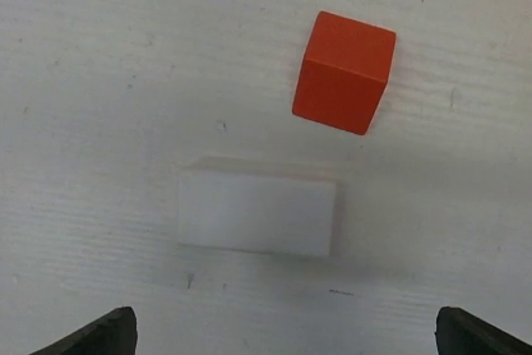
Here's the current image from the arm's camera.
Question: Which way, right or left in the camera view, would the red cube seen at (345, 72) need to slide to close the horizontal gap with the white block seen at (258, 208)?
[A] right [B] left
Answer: [B] left

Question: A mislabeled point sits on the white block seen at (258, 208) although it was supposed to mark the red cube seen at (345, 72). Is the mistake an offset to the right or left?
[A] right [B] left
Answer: [B] left

